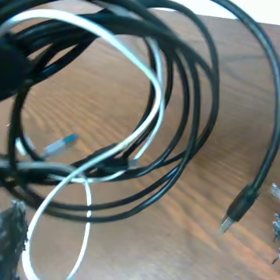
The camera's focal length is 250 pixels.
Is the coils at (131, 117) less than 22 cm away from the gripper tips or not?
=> no
